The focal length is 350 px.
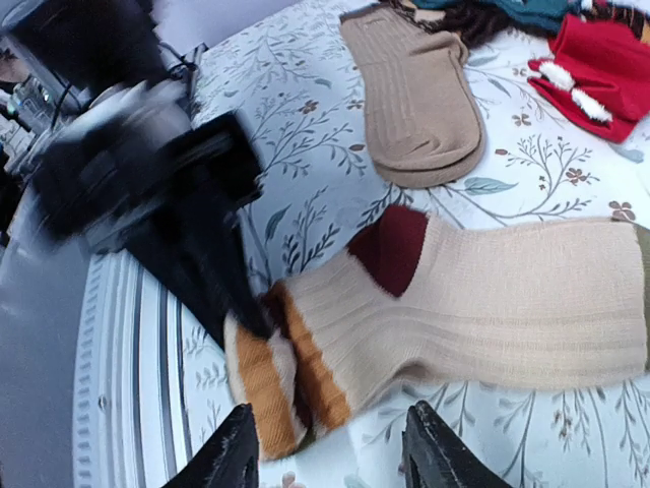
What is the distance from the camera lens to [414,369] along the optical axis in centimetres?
14.3

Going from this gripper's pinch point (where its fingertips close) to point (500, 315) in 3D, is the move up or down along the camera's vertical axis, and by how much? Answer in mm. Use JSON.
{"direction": "up", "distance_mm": 20}

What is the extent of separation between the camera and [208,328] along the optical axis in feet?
0.493

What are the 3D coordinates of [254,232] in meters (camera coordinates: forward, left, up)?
(0.233, 0.049, 0.006)

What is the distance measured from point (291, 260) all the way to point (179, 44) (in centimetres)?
58.4

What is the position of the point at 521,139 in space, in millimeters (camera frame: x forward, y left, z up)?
(192, -125, 65)

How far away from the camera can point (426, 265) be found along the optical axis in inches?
6.23

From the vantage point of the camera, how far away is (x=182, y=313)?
0.219 meters

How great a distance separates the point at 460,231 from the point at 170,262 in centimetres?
14.0

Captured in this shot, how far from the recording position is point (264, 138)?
290mm

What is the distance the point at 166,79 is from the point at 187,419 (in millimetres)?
195

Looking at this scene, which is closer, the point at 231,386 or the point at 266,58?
the point at 231,386

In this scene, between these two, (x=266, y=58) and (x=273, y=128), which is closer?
(x=273, y=128)

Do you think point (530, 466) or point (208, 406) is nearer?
point (530, 466)

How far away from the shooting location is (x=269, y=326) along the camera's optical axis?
162mm

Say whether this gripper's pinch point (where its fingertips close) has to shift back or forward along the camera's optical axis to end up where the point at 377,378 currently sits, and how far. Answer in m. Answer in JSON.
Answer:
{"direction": "forward", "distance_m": 0.049}

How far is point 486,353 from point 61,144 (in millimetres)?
164

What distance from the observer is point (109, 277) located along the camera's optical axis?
273 millimetres

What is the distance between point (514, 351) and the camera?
12.8 cm

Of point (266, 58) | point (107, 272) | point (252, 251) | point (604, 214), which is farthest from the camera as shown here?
point (266, 58)

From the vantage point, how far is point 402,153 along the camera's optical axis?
0.687 feet

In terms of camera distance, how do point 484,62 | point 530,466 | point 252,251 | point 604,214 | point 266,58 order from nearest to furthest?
1. point 530,466
2. point 604,214
3. point 252,251
4. point 484,62
5. point 266,58

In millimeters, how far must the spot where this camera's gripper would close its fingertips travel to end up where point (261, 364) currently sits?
56

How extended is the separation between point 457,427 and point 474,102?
0.678ft

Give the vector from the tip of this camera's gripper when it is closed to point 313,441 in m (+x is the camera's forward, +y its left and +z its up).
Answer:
(0.052, 0.008, -0.042)

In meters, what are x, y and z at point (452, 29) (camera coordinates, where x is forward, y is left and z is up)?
(0.265, -0.116, 0.195)

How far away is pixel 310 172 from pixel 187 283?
0.430ft
